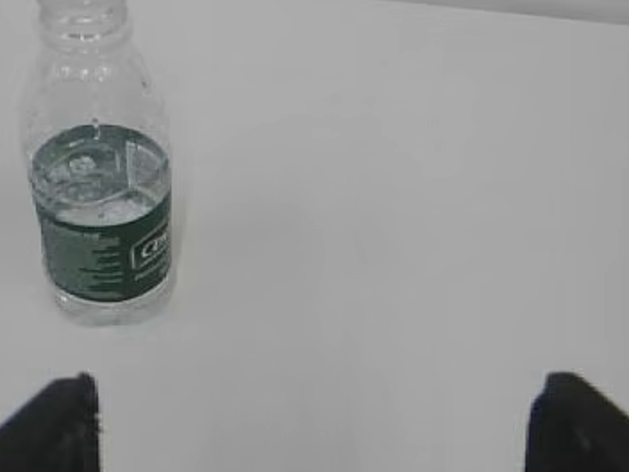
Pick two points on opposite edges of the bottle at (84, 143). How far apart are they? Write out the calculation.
Real size: about 5.6 cm
Opposite edges: (23, 148), (167, 138)
Size in pixels = sqrt((167 - 23)^2 + (148 - 138)^2) = 144 px
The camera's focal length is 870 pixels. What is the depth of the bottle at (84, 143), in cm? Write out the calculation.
Distance = focal length * real size / size in pixels = 870 * 5.6 / 144 = 33.8 cm
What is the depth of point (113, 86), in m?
0.326
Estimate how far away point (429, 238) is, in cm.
47.1
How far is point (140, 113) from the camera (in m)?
0.342
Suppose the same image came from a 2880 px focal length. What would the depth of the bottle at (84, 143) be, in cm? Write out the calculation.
Distance = focal length * real size / size in pixels = 2880 * 5.6 / 144 = 112.0 cm
